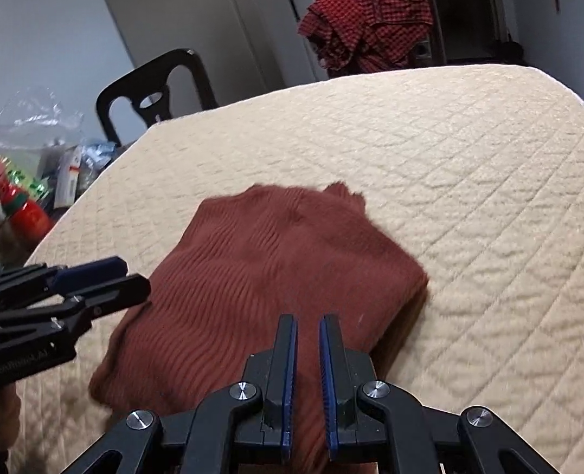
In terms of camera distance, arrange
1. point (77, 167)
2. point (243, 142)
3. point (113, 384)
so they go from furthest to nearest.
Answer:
point (77, 167), point (243, 142), point (113, 384)

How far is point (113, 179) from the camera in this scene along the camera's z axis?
566 millimetres

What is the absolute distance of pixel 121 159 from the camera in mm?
657

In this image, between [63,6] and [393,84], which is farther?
[63,6]

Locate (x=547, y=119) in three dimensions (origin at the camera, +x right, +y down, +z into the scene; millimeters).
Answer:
(293, -137, 284)

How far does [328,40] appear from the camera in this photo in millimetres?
1009

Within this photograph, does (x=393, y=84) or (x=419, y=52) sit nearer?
(x=393, y=84)

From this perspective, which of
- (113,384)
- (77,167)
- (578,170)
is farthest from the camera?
(77,167)

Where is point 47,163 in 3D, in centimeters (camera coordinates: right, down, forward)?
(-58.6, -17.5, 62.9)

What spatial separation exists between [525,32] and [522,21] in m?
0.105

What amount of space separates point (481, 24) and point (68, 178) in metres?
3.412

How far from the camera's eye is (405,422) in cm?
6.4

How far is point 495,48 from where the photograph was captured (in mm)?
2351

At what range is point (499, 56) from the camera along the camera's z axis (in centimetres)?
235.2

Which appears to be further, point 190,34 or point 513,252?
point 190,34

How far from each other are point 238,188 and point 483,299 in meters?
0.272

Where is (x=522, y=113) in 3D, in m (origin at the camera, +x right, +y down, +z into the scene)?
(0.274, -0.149, 0.308)

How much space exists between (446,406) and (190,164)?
1.462ft

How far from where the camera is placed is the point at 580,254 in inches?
6.22

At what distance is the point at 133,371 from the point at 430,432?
158 mm

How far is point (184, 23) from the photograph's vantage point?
1041 mm

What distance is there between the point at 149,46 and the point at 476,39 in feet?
9.526

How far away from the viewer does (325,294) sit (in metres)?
0.168
